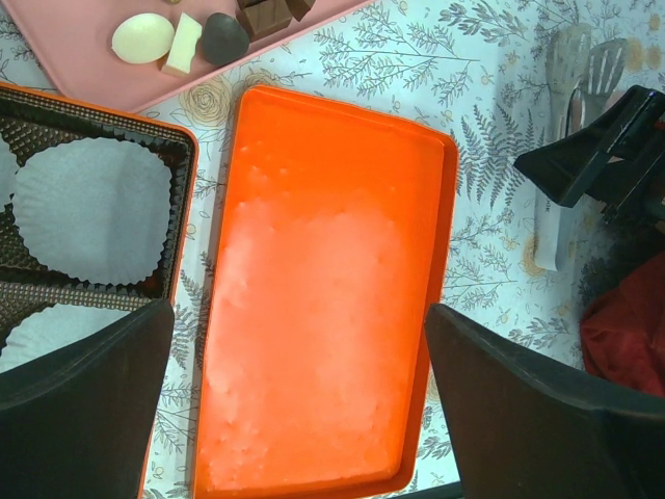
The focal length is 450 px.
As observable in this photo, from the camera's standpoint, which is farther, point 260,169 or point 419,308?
point 419,308

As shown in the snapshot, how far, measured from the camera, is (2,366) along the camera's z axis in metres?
0.253

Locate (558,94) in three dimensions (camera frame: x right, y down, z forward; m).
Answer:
(0.236, -0.163, 0.481)

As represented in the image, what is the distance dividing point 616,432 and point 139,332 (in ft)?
0.341

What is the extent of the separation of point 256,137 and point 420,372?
257 mm

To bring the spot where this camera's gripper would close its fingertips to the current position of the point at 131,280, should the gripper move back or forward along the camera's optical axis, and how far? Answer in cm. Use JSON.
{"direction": "forward", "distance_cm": 13.6}

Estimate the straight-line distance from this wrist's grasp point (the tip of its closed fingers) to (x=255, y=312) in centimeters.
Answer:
20.3

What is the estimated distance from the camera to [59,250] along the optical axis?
0.861ft

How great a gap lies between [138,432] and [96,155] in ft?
0.699

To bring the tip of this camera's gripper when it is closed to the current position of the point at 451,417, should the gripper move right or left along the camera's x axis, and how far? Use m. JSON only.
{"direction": "right", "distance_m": 0.044}

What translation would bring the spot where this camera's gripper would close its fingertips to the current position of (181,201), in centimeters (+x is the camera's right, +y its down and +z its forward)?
(-8.8, -5.2, 13.6)

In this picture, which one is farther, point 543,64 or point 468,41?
point 543,64

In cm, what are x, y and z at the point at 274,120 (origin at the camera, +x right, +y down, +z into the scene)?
(-4.4, -9.8, 33.8)

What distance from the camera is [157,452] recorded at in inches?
12.47

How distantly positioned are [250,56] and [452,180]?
0.204m

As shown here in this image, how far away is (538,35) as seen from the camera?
18.19 inches

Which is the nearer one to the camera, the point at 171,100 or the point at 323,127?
the point at 171,100

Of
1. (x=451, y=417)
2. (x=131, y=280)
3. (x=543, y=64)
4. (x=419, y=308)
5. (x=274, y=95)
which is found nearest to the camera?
(x=451, y=417)

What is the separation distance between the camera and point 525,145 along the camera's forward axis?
1.525 ft

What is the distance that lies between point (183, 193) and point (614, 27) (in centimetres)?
51.8

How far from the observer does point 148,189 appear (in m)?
0.288

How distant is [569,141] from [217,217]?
30.0 centimetres

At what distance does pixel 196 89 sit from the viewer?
311mm

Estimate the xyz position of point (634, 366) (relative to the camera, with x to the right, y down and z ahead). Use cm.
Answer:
(34.3, 13.3, 52.2)

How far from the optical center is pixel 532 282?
0.487 meters

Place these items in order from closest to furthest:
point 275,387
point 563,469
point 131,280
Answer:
point 563,469, point 131,280, point 275,387

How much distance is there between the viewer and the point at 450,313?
0.132 metres
